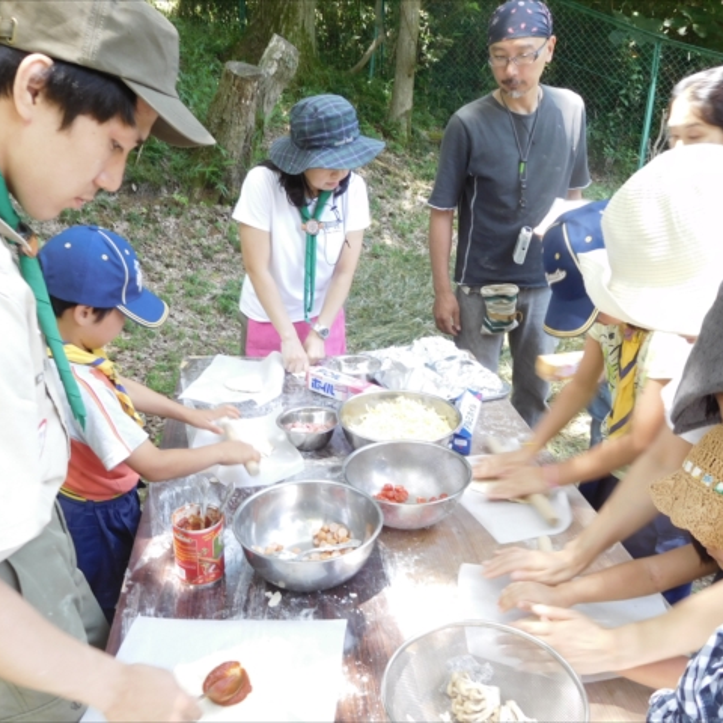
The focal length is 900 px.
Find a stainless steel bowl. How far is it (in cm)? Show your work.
Location: (298, 527)
Edges: (235, 535), (381, 526)
Span in pixels = sqrt((381 - 235)^2 + (535 - 526)^2) = 146 px
Actual span ≈ 23.7 cm
Depth = focal length * actual span / span in pixels = 900 * 23.7 / 146 = 146.1 cm
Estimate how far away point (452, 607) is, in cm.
131.6
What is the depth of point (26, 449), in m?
0.979
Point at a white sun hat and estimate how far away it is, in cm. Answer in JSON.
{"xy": [680, 235], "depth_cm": 129.2}
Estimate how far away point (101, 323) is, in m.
1.580
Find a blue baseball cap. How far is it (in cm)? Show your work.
Location: (568, 268)
Edges: (562, 336), (580, 207)
Span in pixels = sqrt((580 - 562)^2 + (336 - 207)^2) = 130 px
Actual span ≈ 27.3 cm
Depth = focal length * actual span / span in pixels = 900 * 27.3 / 130 = 189.0 cm
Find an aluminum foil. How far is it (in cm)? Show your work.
Location: (436, 369)
Edges: (365, 353), (508, 384)
Span in pixels = sqrt((508 - 365)^2 + (384 - 353)^2) = 146 px
Actual span ≈ 33.1 cm
Depth = focal length * actual span / span in pixels = 900 * 33.1 / 146 = 204.0 cm
